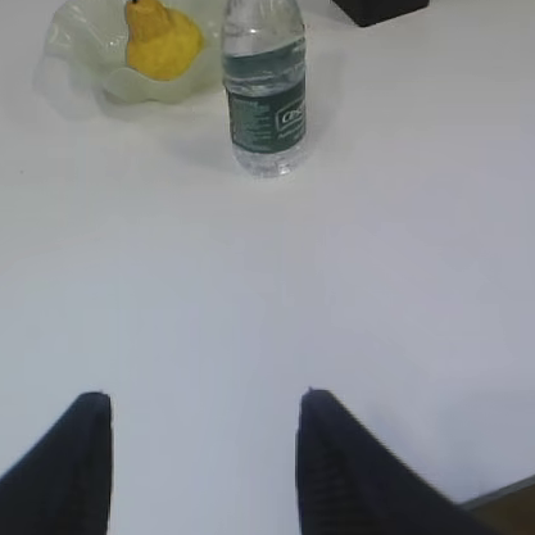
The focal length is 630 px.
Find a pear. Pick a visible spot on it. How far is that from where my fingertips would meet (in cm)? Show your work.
Where the fingertips would meet: pixel (203, 437), depth ≈ 12.0 cm
Pear: pixel (162, 37), depth ≈ 56.0 cm
Forward = object depth - fingertip depth = 56.0 - 12.0 = 44.0 cm
Right of the fingertips ≈ -2.8 cm
Down from the fingertips ≈ -23.8 cm
Distance = √(forward² + right² + down²) = √(44.0² + (-2.8)² + (-23.8)²) = 50.1 cm
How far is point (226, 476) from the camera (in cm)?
36.1
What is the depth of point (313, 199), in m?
0.485
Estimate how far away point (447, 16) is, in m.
0.608
